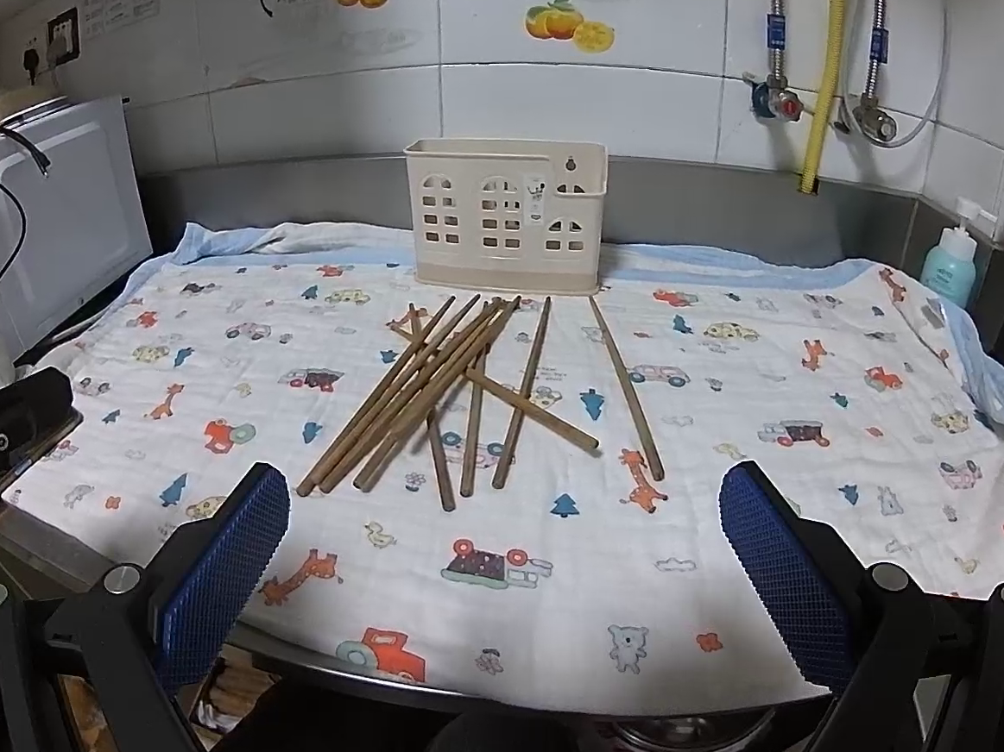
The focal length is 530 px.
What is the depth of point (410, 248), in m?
0.628
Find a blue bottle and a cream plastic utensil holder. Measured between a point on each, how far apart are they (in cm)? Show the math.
Blue bottle: pixel (949, 266), depth ≈ 42.7 cm
Cream plastic utensil holder: pixel (508, 216), depth ≈ 50.6 cm
Gap in the image plane ≈ 48.8 cm
Depth gap = 50.6 − 42.7 = 7.9 cm
Straight-line distance = √(gap in the image plane² + depth gap²) = √(48.8² + 7.9²) = 49.4 cm
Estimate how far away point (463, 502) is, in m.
0.311
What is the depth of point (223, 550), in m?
0.077
